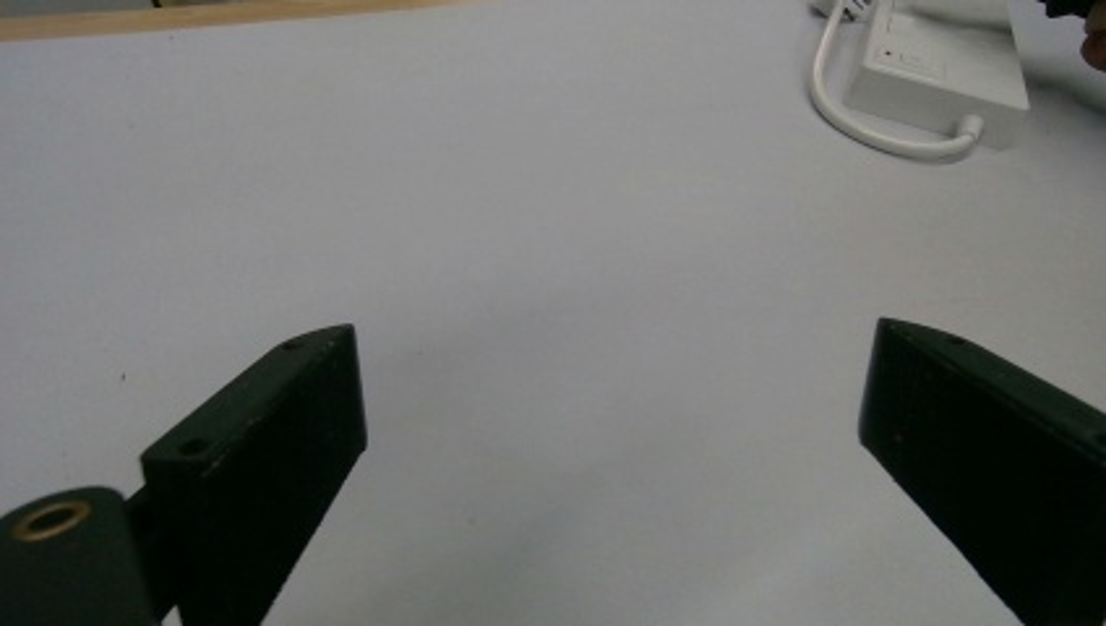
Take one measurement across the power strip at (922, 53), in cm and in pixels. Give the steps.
Physical span ≈ 8.6 cm
Endpoints: (867, 39), (1023, 80)
Apparent span = √((1023 − 867)² + (80 − 39)²) = 161 px
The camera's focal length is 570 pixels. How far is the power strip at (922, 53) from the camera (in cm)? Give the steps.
Distance from the camera = focal length × physical span ÷ apparent span = 570 × 8.6 ÷ 161 = 30.4 cm
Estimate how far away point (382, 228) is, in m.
0.22
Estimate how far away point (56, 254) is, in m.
0.20
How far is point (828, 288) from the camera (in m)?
0.22
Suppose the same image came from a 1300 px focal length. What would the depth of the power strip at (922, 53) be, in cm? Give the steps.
Distance from the camera = focal length × physical span ÷ apparent span = 1300 × 8.6 ÷ 161 = 69.4 cm
